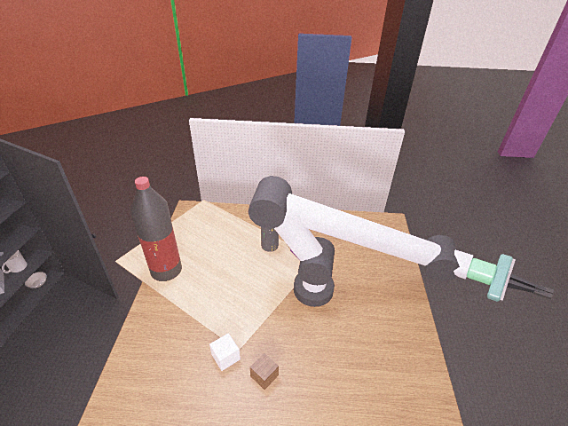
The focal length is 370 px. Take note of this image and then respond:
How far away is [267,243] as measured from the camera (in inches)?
42.87

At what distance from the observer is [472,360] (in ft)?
5.96

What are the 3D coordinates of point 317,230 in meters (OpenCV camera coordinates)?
(0.077, 0.040, 0.859)

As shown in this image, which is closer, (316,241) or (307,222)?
(307,222)

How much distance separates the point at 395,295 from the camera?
1008 mm

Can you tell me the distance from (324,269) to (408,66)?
81.10 inches

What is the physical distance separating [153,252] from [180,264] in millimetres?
114

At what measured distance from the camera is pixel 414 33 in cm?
232.2

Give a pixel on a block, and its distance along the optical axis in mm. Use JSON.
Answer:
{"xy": [264, 371], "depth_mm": 794}

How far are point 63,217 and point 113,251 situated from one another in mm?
618

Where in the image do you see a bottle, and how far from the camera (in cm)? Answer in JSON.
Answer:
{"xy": [155, 232], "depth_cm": 90.5}

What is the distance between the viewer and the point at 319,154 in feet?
4.77

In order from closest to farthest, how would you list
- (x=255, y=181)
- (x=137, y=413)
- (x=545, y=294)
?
(x=137, y=413) → (x=545, y=294) → (x=255, y=181)

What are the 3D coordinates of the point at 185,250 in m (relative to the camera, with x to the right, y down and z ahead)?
(-0.295, 0.113, 1.113)

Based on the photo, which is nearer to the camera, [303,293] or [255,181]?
[303,293]

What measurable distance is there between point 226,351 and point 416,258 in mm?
510

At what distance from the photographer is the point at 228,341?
83.8 cm

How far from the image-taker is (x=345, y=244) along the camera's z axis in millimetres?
1153

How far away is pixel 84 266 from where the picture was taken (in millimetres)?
1970
